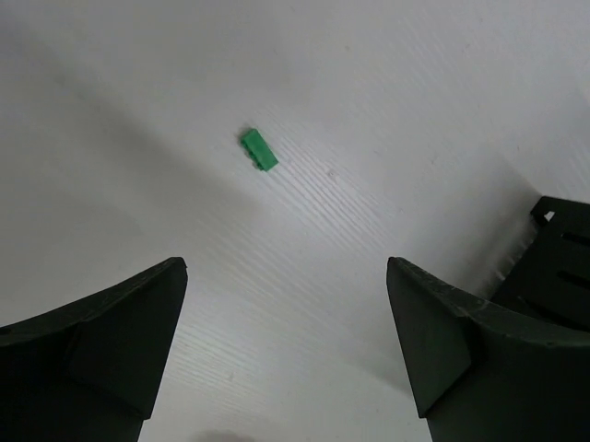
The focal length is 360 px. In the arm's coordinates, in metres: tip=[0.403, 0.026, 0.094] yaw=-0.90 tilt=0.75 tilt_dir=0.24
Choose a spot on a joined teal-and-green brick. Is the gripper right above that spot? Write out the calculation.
Joined teal-and-green brick: at (253, 142)
Where the gripper would land: (239, 224)
Error right in the picture ≈ 0.008 m
Error up in the picture ≈ 0.051 m
Picture right, in the arm's axes = (cos(yaw), sin(yaw)) = (cos(-0.90), sin(-0.90)) = (0.622, -0.783)
Picture up, in the arm's axes = (-sin(yaw), cos(yaw)) = (0.783, 0.622)
Move = error right · picture right + error up · picture up = 0.008 · (0.622, -0.783) + 0.051 · (0.783, 0.622) = (0.045, 0.025) m
Target = tip + move = (0.403, 0.026) + (0.045, 0.025) = (0.448, 0.051) m
Distance to move = √(0.045² + 0.025²) = 0.051 m
Lined up (within 0.02 m)? 0.051 ≥ 0.02, so no
